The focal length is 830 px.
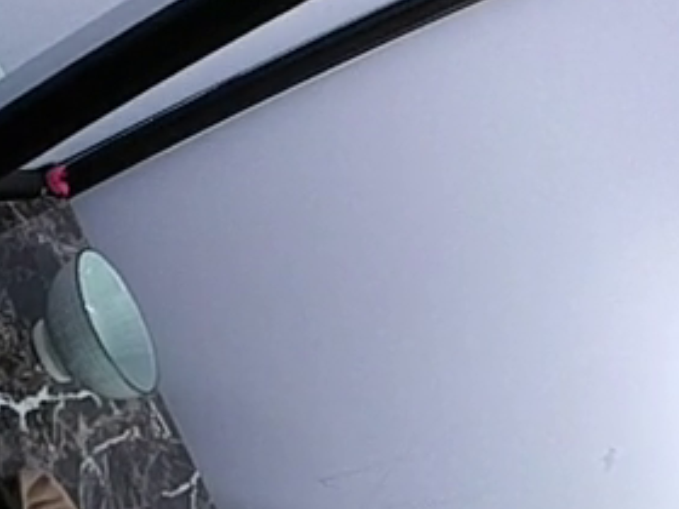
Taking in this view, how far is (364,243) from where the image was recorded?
0.85 meters

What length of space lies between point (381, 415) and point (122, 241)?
0.33m

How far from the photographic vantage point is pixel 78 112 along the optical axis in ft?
0.93

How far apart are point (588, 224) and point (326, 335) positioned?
0.972 ft

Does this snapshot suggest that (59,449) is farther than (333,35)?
No

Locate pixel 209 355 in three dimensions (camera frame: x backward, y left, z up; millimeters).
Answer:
(-859, 135, -105)

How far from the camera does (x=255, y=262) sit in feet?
2.80

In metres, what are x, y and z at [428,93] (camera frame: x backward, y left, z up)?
(-0.838, -0.092, 0.163)

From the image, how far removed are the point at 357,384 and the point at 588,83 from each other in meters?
0.39

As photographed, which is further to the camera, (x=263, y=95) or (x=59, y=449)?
(x=263, y=95)

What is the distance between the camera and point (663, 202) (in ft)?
2.75

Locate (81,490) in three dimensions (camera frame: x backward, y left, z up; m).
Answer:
(-0.525, 0.172, -0.159)

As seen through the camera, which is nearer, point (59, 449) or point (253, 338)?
point (59, 449)

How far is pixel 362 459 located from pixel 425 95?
380mm

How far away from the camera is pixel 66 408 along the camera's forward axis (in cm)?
56.3

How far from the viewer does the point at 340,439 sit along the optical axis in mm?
859

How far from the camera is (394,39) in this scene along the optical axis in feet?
2.74

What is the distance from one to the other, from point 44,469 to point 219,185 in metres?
0.42

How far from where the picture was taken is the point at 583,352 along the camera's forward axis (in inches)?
33.43

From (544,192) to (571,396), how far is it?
0.21 m

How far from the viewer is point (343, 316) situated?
2.801 ft
